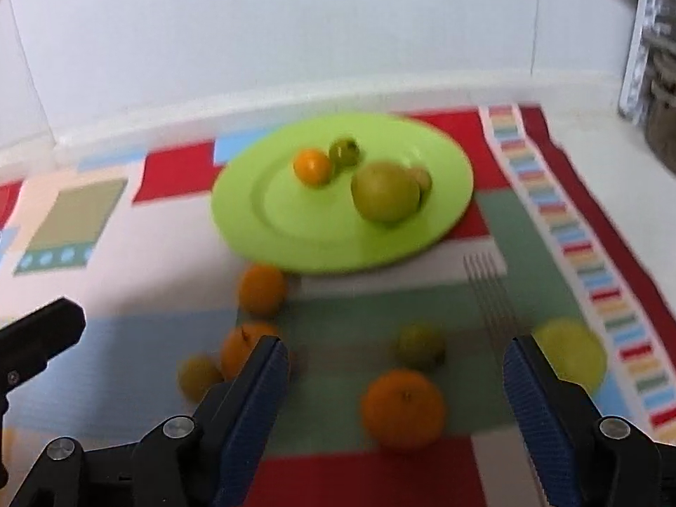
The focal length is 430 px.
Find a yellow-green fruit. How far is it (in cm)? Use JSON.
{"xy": [571, 345], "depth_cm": 19.8}
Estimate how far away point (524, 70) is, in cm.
45.7
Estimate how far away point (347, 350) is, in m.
0.251
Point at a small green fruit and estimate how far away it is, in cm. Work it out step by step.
Pixel: (422, 345)
Edge pixels: (394, 347), (446, 347)
Size in the image = 446 − 394 = 52 px
True size ≈ 2.8 cm
Depth = focal length × true size / size in the image = 430 × 2.8 / 52 = 23.2 cm
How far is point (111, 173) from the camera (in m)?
0.411
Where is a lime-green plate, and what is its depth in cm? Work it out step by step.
Pixel: (290, 225)
Edge pixels: (211, 210), (472, 176)
Size in the image = √((472 − 211)² + (210 − 176)²) = 263 px
True size ≈ 21.6 cm
Depth = focal length × true size / size in the image = 430 × 21.6 / 263 = 35.3 cm
